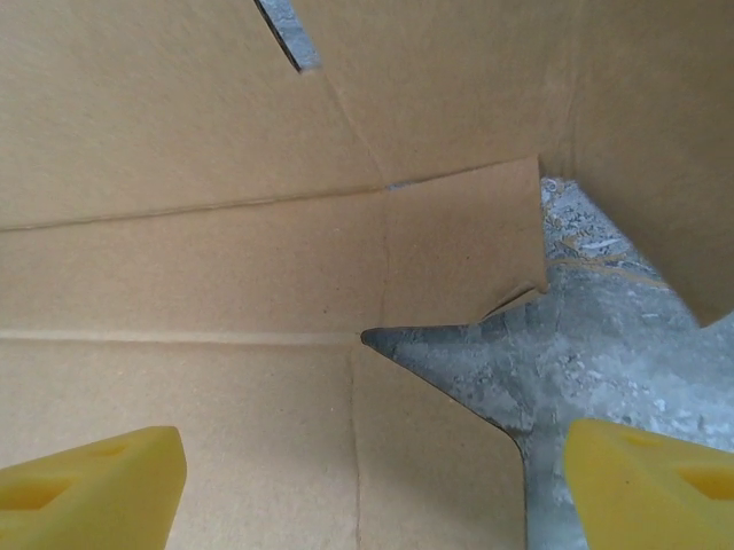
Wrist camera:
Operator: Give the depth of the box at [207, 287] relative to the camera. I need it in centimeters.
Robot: It's roughly 18.4 cm from the lens.
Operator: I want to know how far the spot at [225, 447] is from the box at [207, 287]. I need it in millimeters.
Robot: That's roughly 63 mm.
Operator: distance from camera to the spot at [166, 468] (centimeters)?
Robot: Somewhere near 8.8 cm.
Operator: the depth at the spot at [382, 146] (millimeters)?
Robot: I'd estimate 147 mm.
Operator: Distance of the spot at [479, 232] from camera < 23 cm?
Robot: Yes
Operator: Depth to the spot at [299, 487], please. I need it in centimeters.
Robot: Somewhere near 15.4 cm.
